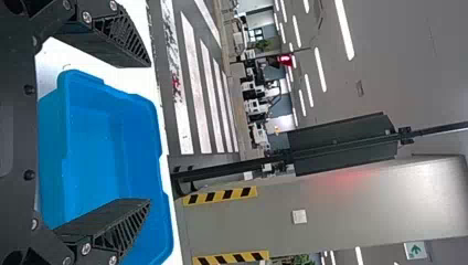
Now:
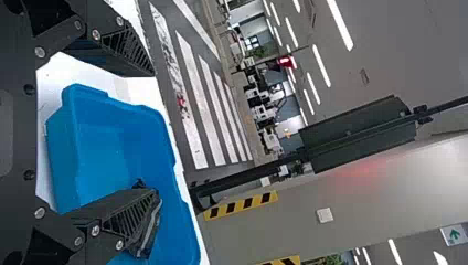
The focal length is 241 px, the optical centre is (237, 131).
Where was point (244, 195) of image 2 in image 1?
[225, 187]
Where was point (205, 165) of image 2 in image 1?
[191, 151]
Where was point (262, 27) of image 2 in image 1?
[268, 20]
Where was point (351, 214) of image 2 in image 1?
[324, 219]
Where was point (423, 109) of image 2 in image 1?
[406, 131]
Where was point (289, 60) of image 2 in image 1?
[290, 59]
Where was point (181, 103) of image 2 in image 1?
[176, 86]
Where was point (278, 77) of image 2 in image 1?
[276, 74]
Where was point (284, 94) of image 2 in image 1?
[279, 91]
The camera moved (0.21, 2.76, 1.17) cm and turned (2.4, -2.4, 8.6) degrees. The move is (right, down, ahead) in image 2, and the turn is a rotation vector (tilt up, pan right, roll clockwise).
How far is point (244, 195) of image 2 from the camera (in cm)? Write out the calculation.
In image 1: (225, 187)
Lens distortion: small
Without the rotation = (225, 187) rotated by (-2.4, 2.4, -8.6) degrees = (244, 198)
Shift in y = 198 - 195 = 3 px, too small to triangulate
Estimated depth ≈ 264.5 cm
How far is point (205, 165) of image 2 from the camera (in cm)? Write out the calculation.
In image 1: (191, 151)
Lens distortion: small
Without the rotation = (191, 151) rotated by (-2.4, 2.4, -8.6) degrees = (205, 167)
Shift in y = 167 - 165 = 2 px, too small to triangulate
Estimated depth ≈ 307.8 cm
